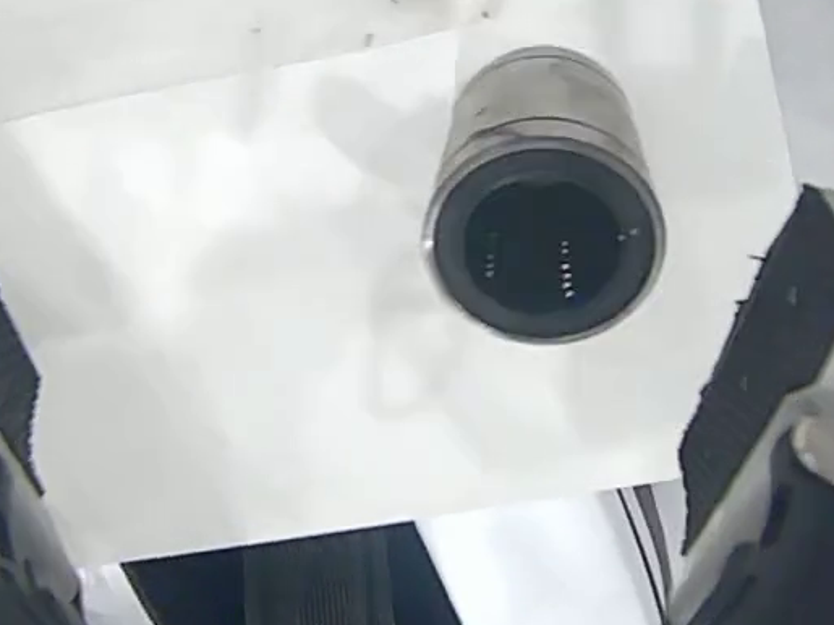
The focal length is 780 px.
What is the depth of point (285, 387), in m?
0.289
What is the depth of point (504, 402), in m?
0.273
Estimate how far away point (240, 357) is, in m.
0.286
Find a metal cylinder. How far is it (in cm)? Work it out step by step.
Pixel: (540, 232)
Opposite edges: (423, 233), (644, 164)
Size in pixels = sqrt((644 - 423)**2 + (233 - 164)**2) = 232 px
Real size ~ 4.8 cm
Depth = focal length * real size / size in pixels = 780 * 4.8 / 232 = 16.1 cm
